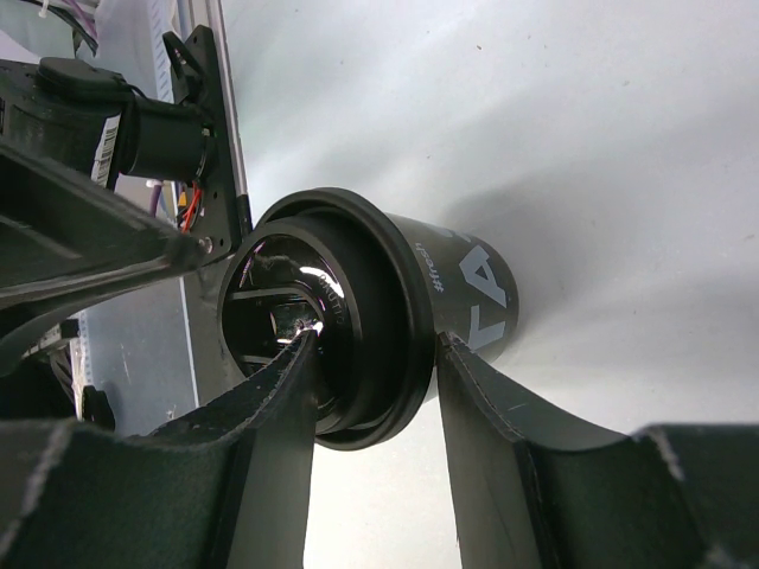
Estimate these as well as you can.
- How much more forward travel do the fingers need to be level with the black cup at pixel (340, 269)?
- The approach depth from the fingertips to the black cup at pixel (340, 269) is about 0.9 centimetres.
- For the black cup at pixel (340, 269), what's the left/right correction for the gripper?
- I need to move sideways to line up with the black cup at pixel (340, 269), and the move is 1.2 centimetres left.
